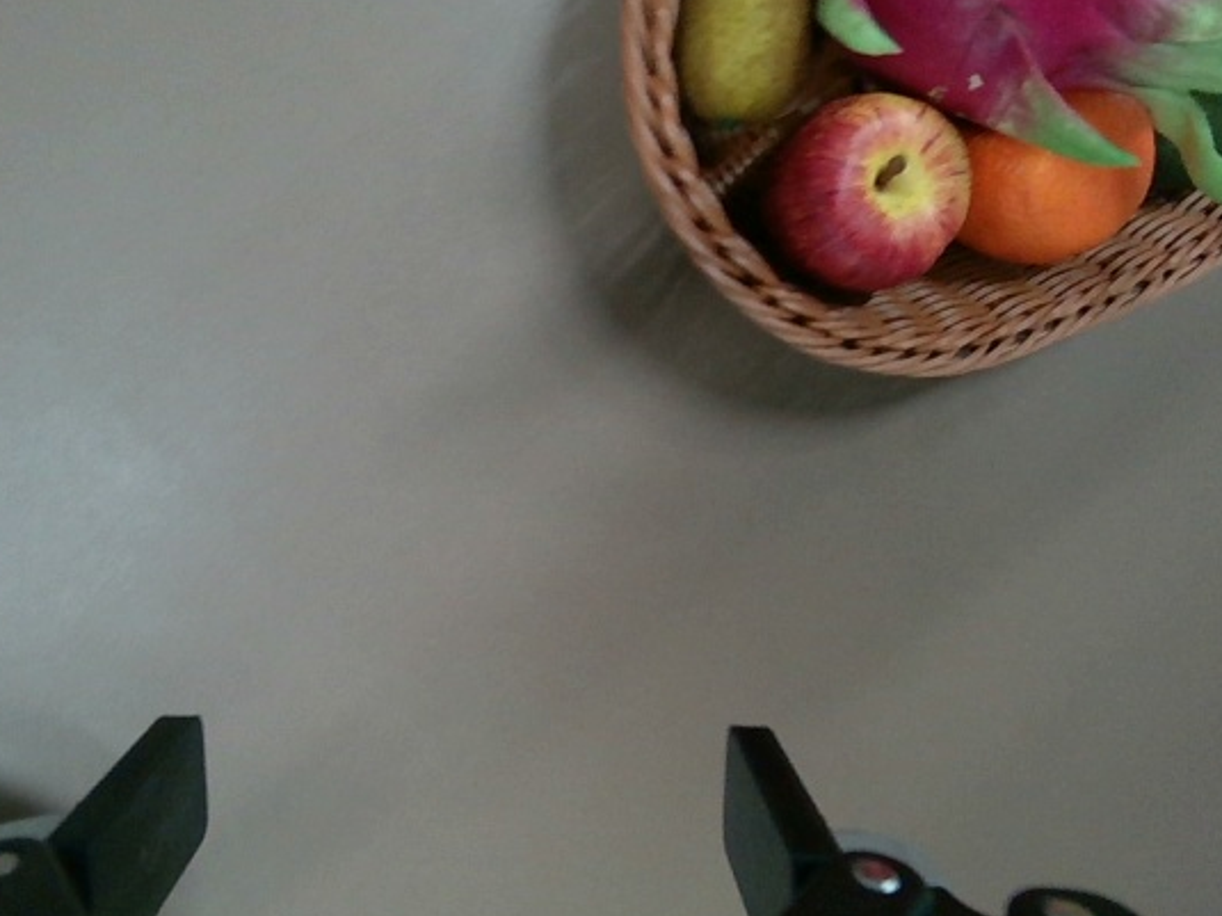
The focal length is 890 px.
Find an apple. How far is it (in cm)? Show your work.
Pixel: (866, 197)
Opposite edges: (803, 123), (937, 257)
Size in the image = √((937 − 803)² + (257 − 123)²) = 190 px
True size ≈ 6.8 cm
Depth = focal length × true size ÷ size in the image = 890 × 6.8 ÷ 190 = 31.9 cm
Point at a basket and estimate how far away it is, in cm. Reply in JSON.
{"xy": [974, 316], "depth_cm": 34.6}
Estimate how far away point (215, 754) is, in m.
0.388
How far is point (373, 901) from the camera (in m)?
0.409
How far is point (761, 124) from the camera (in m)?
0.331
